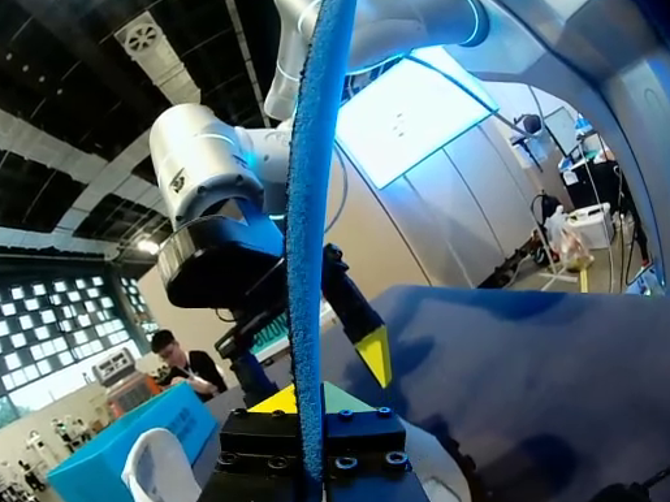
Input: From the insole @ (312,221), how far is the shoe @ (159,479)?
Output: About 6.5 in.
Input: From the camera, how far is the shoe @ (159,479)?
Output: About 3.5 in.
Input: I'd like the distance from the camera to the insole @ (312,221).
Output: About 2.2 in.
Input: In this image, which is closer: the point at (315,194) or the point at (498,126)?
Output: The point at (315,194).
